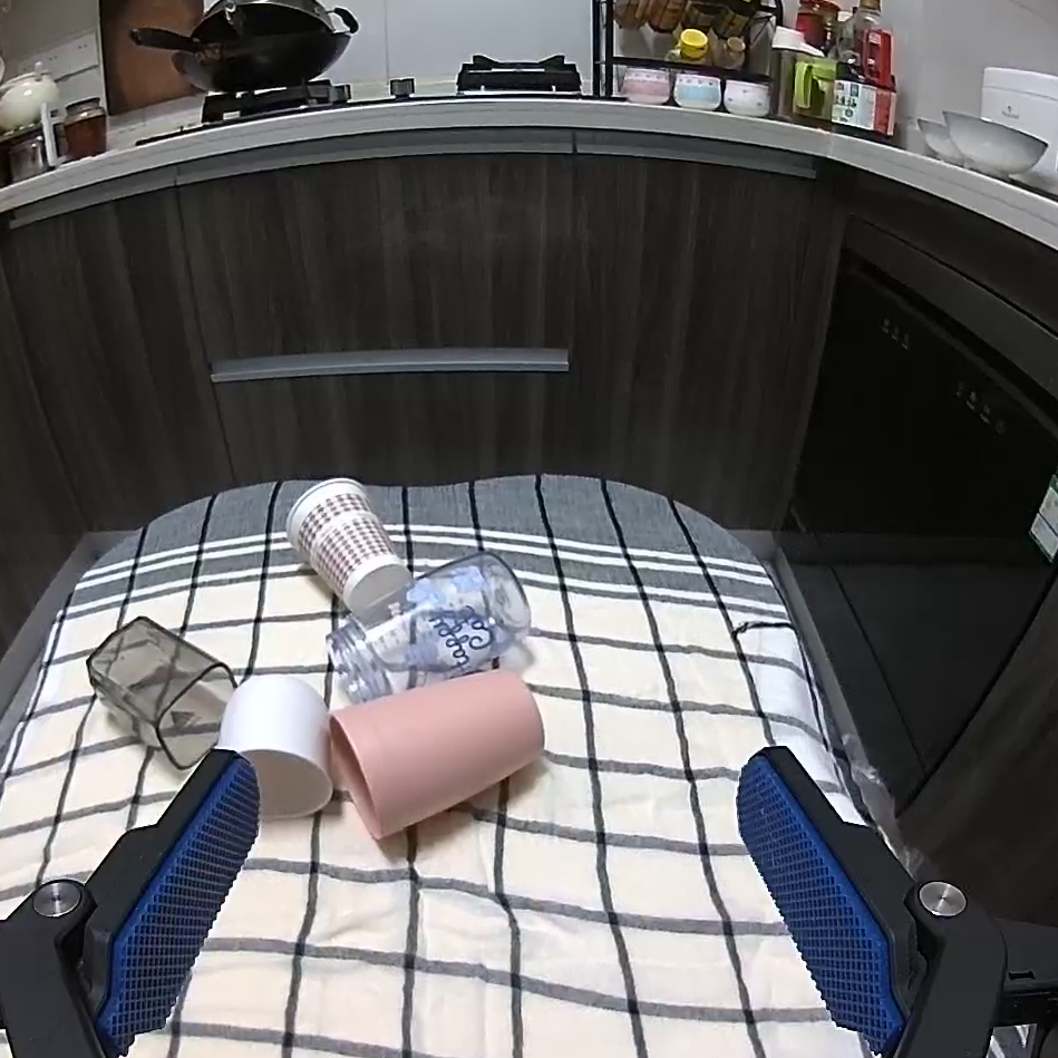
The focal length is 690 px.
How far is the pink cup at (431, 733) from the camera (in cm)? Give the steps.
Physical span: about 6.6 cm
Edges: (412, 690), (463, 800)
Span in pixels = sqrt((463 - 412)^2 + (800 - 690)^2) = 121 px
Depth = focal length * physical span / span in pixels = 690 * 6.6 / 121 = 37.6 cm
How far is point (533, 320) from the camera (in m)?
0.995
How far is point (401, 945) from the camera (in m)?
0.314
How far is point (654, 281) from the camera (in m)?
0.947
